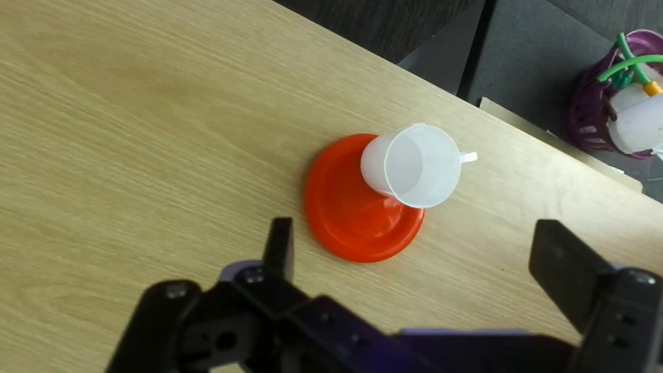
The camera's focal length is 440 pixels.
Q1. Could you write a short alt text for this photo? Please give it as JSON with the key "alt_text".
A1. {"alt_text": "A translucent white cup with a handle resting on a round red object on a wooden table, with black gripper fingers in the foreground."}

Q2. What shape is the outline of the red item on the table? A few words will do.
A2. Round, like a disc

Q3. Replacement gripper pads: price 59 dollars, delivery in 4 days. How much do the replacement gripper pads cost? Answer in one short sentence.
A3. The replacement gripper pads cost 59 dollars.

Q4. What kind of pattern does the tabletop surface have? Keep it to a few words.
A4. Light wood grain

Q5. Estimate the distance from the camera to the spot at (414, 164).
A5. 39.5 cm.

